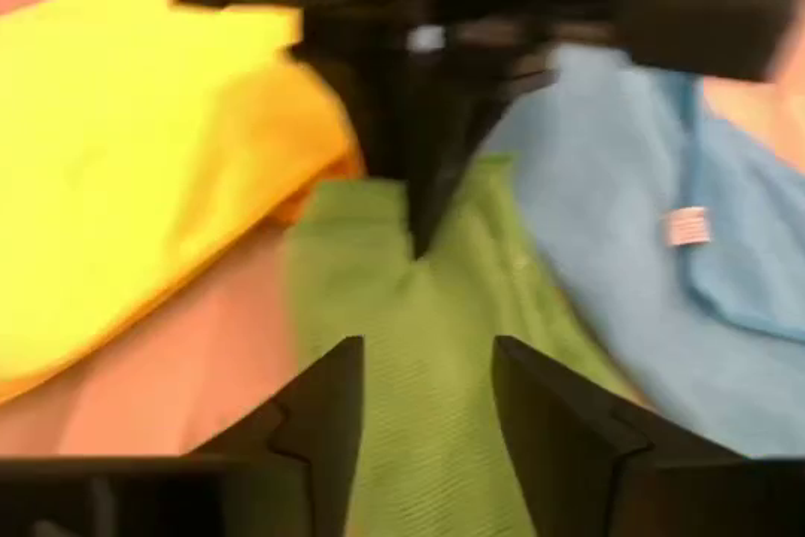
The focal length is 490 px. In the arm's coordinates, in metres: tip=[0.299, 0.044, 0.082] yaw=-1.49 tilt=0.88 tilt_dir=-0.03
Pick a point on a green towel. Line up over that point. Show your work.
Green towel: pixel (428, 306)
Where the gripper would land: (394, 429)
Offset right in the picture: about 0.012 m
Offset up in the picture: about 0.047 m
Picture right, in the arm's axes = (cos(yaw), sin(yaw)) = (cos(-1.49), sin(-1.49)) = (0.081, -0.997)
Picture up, in the arm's axes = (-sin(yaw), cos(yaw)) = (0.997, 0.081)
Move = offset right * picture right + offset up * picture up = 0.012 * (0.081, -0.997) + 0.047 * (0.997, 0.081) = (0.048, -0.008) m
Goal = tip + move = (0.299, 0.044) + (0.048, -0.008) = (0.347, 0.036) m
Length of the move = sqrt(0.048^2 + (-0.008)^2) = 0.049 m
Lined up already (within 0.02 m)? 0.049 >= 0.02, so no
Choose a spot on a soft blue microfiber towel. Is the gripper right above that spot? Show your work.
Soft blue microfiber towel: pixel (617, 140)
Where the gripper would land: (394, 429)
Offset right in the picture: about 0.114 m
Offset up in the picture: about 0.144 m
Picture right, in the arm's axes = (cos(yaw), sin(yaw)) = (cos(-1.49), sin(-1.49)) = (0.081, -0.997)
Picture up, in the arm's axes = (-sin(yaw), cos(yaw)) = (0.997, 0.081)
Move = offset right * picture right + offset up * picture up = 0.114 * (0.081, -0.997) + 0.144 * (0.997, 0.081) = (0.153, -0.102) m
Goal = tip + move = (0.299, 0.044) + (0.153, -0.102) = (0.452, -0.058) m
Length of the move = sqrt(0.153^2 + (-0.102)^2) = 0.184 m
Lined up (within 0.02 m)? 0.184 >= 0.02, so no
